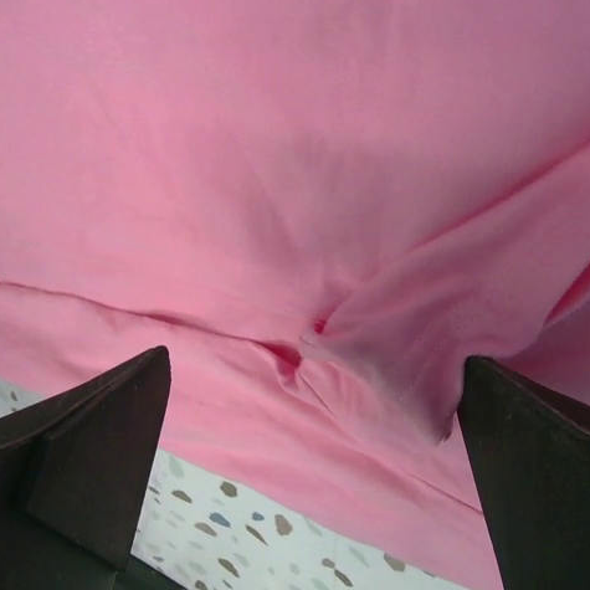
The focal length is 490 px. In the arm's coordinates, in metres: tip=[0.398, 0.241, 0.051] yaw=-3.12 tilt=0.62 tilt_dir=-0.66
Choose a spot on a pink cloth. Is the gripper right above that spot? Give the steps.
Pink cloth: pixel (317, 329)
Where the gripper would land: (337, 329)
Gap right in the picture ≈ -0.016 m
Gap up in the picture ≈ -0.013 m
Picture right, in the arm's axes = (cos(yaw), sin(yaw)) = (cos(-3.12), sin(-3.12)) = (-1.000, -0.022)
Picture up, in the arm's axes = (-sin(yaw), cos(yaw)) = (0.022, -1.000)
Move = gap right × picture right + gap up × picture up = -0.016 × (-1.000, -0.022) + (-0.013) × (0.022, -1.000) = (0.016, 0.013) m
Goal = tip + move = (0.398, 0.241) + (0.016, 0.013) = (0.414, 0.254) m
Distance to move = √(0.016² + 0.013²) = 0.021 m
Lined up (within 0.02 m)? 0.021 ≥ 0.02, so no
